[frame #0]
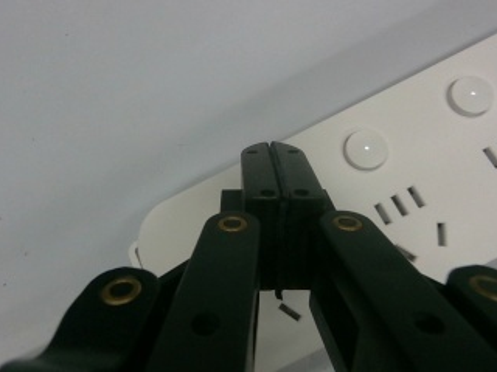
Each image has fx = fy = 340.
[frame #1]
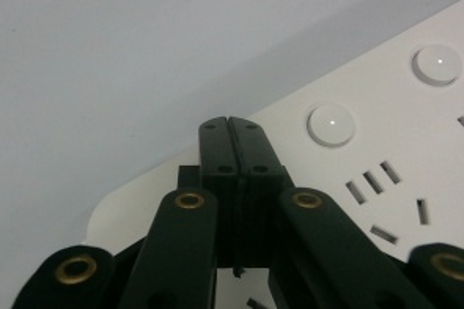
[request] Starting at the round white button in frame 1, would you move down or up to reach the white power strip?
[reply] down
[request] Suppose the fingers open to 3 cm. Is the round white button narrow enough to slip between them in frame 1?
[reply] Yes
